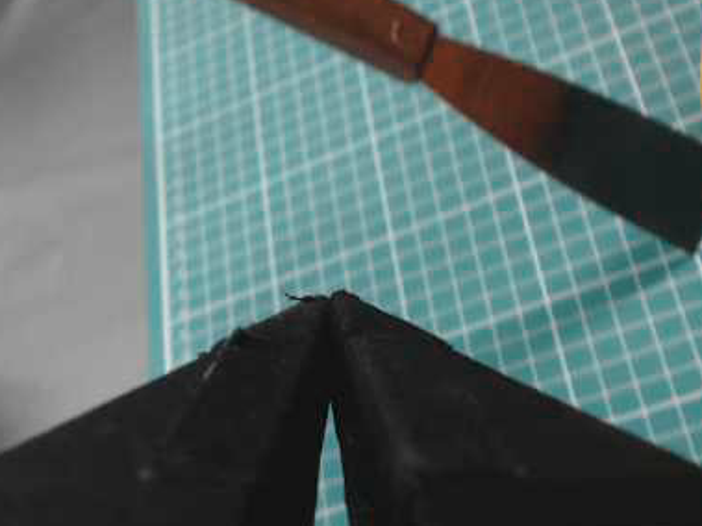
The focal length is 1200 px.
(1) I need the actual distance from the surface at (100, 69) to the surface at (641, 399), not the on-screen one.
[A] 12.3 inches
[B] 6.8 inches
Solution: A
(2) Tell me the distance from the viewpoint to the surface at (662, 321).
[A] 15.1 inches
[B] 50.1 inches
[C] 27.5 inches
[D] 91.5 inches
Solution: A
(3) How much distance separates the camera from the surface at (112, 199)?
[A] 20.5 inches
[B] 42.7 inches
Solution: A
